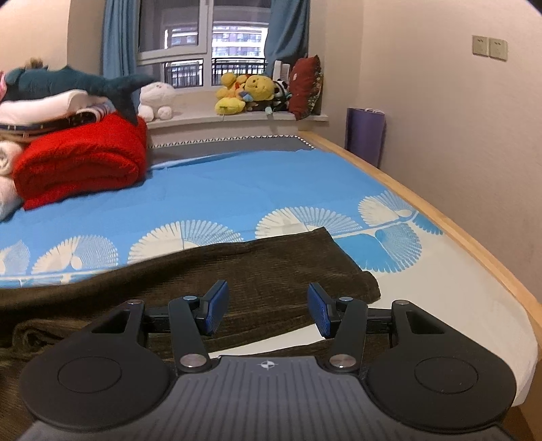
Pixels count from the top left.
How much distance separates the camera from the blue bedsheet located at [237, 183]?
Maybe 0.856 m.

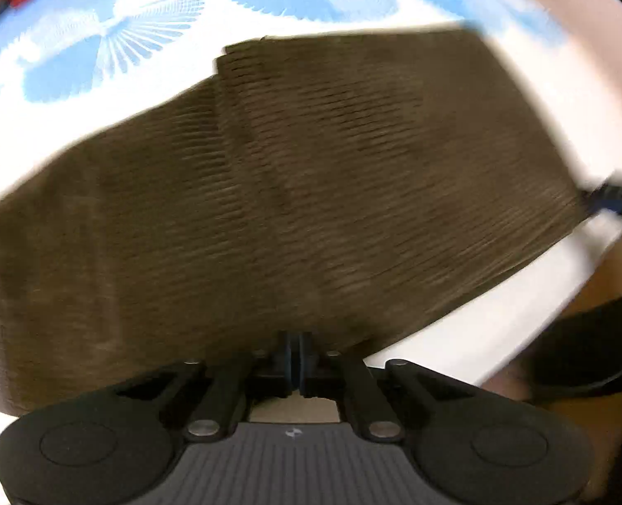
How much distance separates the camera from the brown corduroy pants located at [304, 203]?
Maybe 0.171 m.

